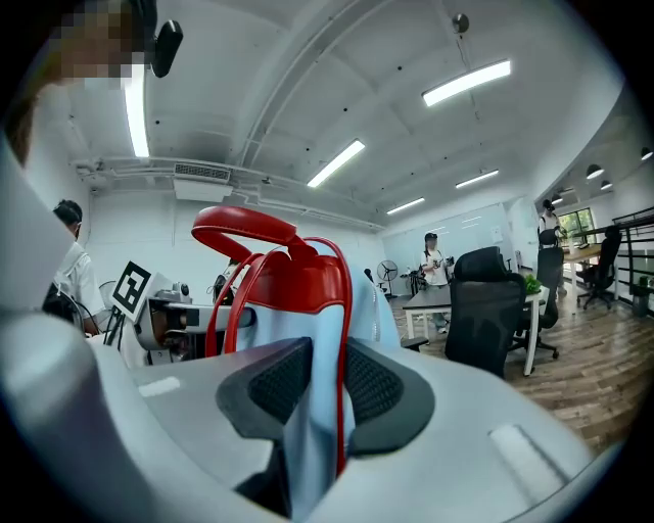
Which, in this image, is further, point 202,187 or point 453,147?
point 453,147

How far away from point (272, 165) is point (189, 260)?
263.7 centimetres

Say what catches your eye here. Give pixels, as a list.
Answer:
- bag [297, 291]

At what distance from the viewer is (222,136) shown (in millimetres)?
1833

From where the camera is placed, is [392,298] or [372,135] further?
[392,298]

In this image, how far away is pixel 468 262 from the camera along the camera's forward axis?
71.0 cm

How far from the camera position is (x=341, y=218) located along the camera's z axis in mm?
4336

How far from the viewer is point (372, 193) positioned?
509.8cm

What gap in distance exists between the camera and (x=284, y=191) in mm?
3646

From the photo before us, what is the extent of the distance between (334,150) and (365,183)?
1.83 metres

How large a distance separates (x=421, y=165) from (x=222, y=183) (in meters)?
4.97

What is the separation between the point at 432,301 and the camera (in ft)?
4.21

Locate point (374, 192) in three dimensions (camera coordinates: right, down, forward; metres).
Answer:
(1.665, -2.407, 5.045)

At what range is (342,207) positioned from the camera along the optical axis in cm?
491.6

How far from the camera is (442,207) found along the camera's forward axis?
4439 mm

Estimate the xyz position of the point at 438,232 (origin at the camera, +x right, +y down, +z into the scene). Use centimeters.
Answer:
(385.4, -98.5, 460.9)

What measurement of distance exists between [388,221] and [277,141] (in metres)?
5.09

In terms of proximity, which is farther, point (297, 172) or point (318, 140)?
point (297, 172)
